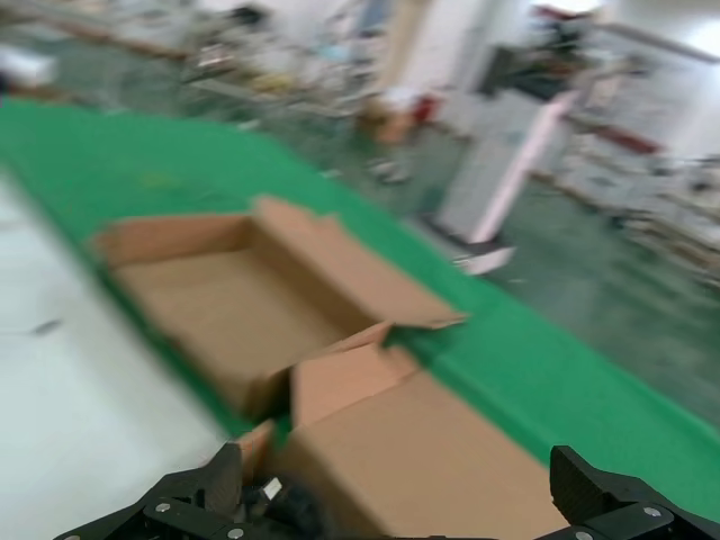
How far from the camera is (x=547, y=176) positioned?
228.08 inches

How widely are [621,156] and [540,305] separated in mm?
3417

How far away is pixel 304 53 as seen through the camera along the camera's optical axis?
195.32 inches

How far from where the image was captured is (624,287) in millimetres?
4053

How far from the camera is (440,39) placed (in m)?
6.060

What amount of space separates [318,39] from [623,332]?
4.555 meters

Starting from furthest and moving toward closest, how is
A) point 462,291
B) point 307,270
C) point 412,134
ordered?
point 412,134 > point 462,291 > point 307,270

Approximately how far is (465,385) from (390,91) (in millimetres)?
5661

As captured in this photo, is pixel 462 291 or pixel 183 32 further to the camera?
pixel 183 32

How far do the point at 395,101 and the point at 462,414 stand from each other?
555.2 cm

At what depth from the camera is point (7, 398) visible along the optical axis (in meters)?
0.312

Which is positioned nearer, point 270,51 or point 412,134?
point 270,51

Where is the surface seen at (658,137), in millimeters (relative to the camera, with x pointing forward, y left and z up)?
(5250, -3567, 1625)

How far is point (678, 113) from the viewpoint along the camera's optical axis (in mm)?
5113

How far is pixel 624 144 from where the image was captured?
5295 millimetres

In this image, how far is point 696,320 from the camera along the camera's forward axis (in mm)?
4004

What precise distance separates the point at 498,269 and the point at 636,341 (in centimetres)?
107.6

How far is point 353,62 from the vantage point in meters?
5.581

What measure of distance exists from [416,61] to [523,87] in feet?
13.862

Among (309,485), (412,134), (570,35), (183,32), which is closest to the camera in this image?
(309,485)

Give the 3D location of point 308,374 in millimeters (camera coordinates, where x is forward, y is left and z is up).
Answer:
(365, 44, -84)

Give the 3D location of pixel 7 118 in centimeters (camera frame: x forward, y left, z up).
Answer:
(65.7, 53.5, 23.2)

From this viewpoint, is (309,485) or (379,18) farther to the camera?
(379,18)
